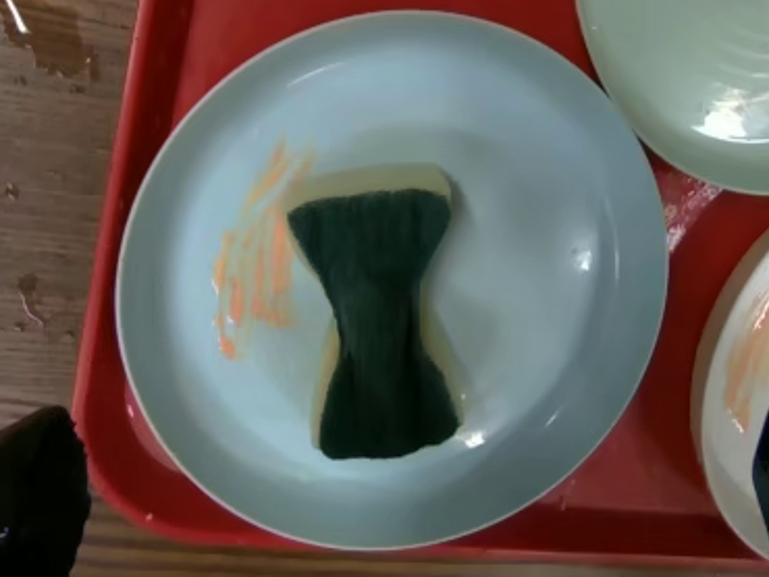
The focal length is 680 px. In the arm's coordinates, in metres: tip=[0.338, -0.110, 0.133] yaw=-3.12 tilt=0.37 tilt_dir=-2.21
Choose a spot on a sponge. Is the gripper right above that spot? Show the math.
Sponge: pixel (366, 214)
Spot straight below the gripper: (329, 254)
Gap right in the image ≈ 0.011 m
Gap up in the image ≈ 0.012 m
Image right, in the arm's axes = (cos(yaw), sin(yaw)) = (cos(-3.12), sin(-3.12)) = (-1.000, -0.022)
Image up, in the arm's axes = (-sin(yaw), cos(yaw)) = (0.022, -1.000)
Move = gap right × image right + gap up × image up = 0.011 × (-1.000, -0.022) + 0.012 × (0.022, -1.000) = (-0.011, -0.012) m
Goal = tip + move = (0.338, -0.110) + (-0.011, -0.012) = (0.327, -0.122) m
Length of the move = √((-0.011)² + (-0.012)²) = 0.016 m
Lined up (within 0.02 m)? 0.016 < 0.02, so yes
